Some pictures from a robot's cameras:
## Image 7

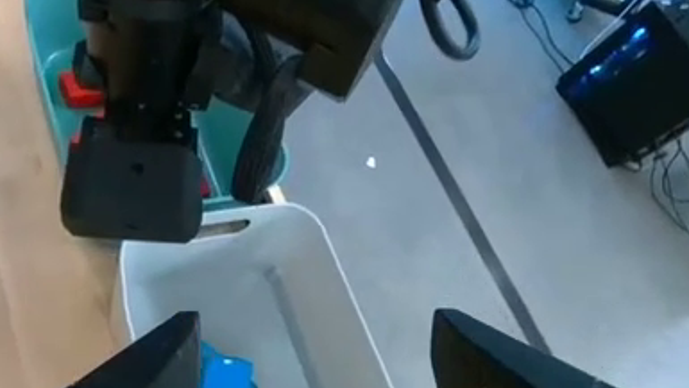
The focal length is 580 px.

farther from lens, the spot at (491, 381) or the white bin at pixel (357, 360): white bin at pixel (357, 360)
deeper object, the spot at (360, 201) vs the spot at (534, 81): spot at (534, 81)
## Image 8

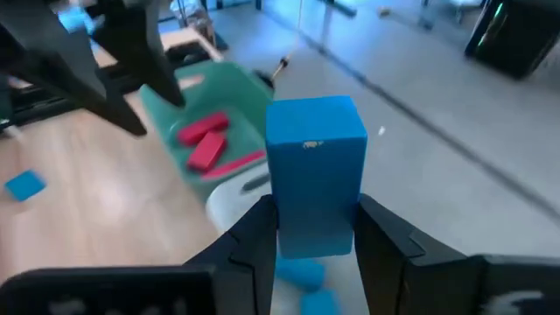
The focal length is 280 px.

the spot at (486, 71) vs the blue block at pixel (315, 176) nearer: blue block at pixel (315, 176)
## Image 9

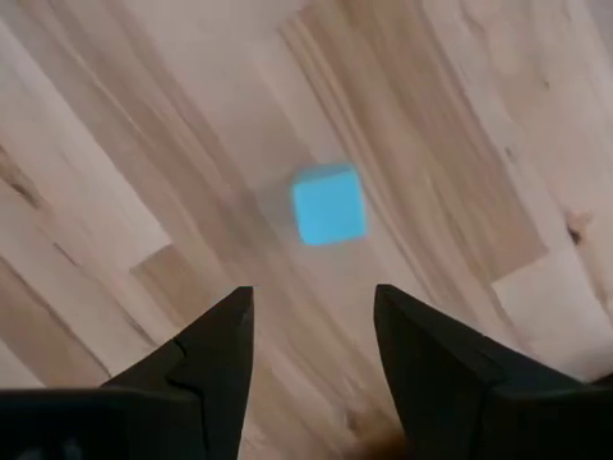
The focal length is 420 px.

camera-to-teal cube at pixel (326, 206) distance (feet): 0.6
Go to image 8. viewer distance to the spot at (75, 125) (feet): 1.4
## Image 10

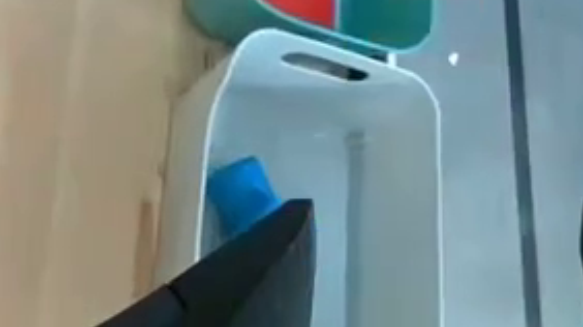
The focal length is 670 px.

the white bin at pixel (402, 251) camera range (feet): 1.3
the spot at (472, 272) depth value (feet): 5.7
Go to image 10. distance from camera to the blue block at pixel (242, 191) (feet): 1.2
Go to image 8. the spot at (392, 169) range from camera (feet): 5.0
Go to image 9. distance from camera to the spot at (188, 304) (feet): 0.8
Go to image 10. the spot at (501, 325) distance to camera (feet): 5.8
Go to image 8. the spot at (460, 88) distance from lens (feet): 6.7
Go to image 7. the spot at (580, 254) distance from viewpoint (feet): 7.3
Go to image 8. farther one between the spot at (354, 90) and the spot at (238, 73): spot at (354, 90)
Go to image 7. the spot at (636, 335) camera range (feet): 6.9
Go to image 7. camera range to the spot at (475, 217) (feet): 6.6
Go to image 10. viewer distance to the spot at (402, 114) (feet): 1.4
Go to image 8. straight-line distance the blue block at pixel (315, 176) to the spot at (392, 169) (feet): 5.1
